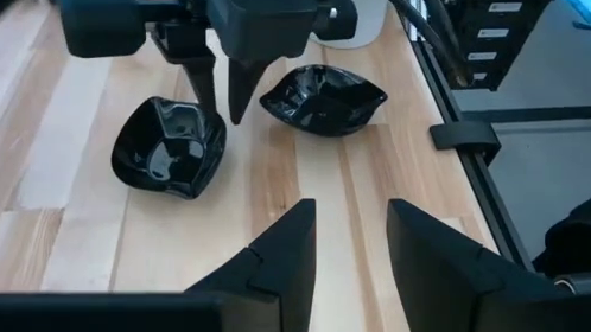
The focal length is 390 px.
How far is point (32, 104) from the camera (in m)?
0.351
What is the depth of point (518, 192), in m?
1.347
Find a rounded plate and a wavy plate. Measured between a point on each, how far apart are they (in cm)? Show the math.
Rounded plate: pixel (169, 148), depth: about 30.7 cm
Wavy plate: pixel (323, 102), depth: about 34.1 cm
Difference across the image: about 13.0 cm
Depth difference = 34.1 - 30.7 = 3.4 cm
Total distance = sqrt(difference across the image^2 + depth difference^2) = sqrt(13.0^2 + 3.4^2) = 13.4 cm
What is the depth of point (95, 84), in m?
0.371
